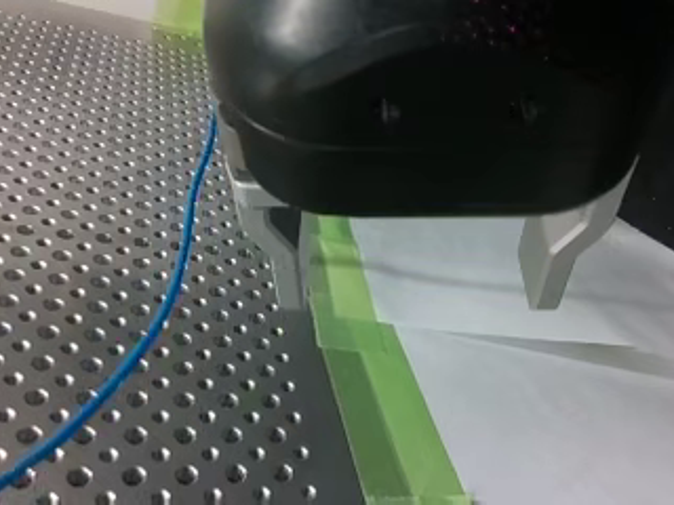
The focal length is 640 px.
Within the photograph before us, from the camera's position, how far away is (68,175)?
41.3 centimetres

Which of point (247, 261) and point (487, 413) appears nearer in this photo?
point (487, 413)

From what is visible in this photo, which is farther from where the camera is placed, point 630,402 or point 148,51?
point 148,51

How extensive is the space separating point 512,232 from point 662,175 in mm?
194

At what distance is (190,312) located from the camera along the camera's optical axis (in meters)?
0.343

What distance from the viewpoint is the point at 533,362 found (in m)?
0.392

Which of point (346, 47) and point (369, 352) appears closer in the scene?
point (346, 47)

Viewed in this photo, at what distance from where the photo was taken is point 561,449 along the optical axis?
33.5 cm

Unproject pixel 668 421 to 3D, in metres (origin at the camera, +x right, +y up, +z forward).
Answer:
(0.203, -0.104, 0.381)

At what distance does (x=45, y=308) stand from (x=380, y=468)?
177 millimetres

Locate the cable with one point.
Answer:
[180, 261]

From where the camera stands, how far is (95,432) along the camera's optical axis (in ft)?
0.877

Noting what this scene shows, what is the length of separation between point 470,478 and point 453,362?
0.081m

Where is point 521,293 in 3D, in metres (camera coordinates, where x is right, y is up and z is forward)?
(0.135, -0.030, 0.464)

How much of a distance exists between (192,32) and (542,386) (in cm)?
53.0

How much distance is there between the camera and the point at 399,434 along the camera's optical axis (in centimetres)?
31.1

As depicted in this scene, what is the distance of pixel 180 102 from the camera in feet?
1.810

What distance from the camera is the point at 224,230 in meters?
0.413
